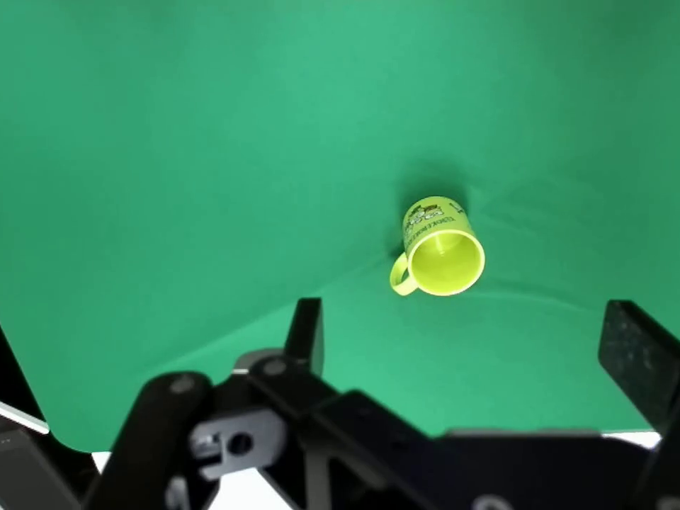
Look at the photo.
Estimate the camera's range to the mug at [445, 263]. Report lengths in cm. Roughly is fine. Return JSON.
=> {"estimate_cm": 64}
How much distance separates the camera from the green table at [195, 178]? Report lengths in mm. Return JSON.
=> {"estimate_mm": 638}
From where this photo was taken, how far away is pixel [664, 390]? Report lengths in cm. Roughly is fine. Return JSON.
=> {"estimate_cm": 12}
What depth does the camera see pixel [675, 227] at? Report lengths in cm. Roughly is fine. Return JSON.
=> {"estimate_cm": 65}
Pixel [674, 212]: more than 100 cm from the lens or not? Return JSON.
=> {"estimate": false}
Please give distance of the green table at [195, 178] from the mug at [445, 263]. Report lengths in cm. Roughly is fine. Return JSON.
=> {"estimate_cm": 32}
